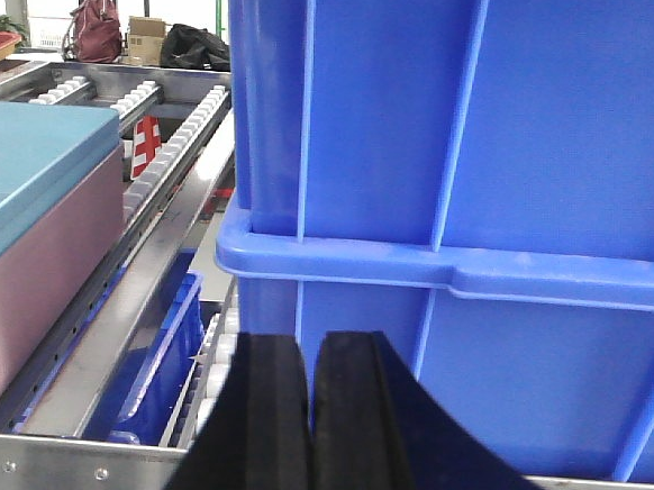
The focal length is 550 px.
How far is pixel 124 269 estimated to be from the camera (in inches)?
20.43

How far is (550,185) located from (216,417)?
218 millimetres

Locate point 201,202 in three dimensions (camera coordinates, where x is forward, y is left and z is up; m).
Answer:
(0.668, 0.152, 0.051)

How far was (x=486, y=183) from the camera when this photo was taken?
259mm

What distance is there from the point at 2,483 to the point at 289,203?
0.767ft

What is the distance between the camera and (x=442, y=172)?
0.257 m

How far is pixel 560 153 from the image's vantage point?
0.252 m

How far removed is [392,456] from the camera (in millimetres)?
76

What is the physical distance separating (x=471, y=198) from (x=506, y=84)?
54mm

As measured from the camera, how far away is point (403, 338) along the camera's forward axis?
299 mm

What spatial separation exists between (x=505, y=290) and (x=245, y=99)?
0.152m

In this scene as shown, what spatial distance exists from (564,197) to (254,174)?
0.483ft

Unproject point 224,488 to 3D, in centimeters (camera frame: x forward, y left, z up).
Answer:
(7.2, 1.3, -3.1)

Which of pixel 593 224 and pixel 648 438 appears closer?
pixel 593 224

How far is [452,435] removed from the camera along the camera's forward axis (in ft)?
0.267

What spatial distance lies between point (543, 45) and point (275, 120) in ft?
0.383

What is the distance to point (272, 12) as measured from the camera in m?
0.223

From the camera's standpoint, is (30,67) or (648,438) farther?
(30,67)

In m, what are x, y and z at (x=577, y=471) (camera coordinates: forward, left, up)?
(0.343, -0.149, -0.135)

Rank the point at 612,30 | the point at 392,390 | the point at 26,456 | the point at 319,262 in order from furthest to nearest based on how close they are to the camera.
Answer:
the point at 26,456
the point at 319,262
the point at 612,30
the point at 392,390

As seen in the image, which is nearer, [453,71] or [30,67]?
[453,71]

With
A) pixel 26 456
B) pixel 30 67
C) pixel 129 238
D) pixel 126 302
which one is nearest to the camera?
pixel 26 456

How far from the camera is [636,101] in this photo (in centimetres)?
23.6
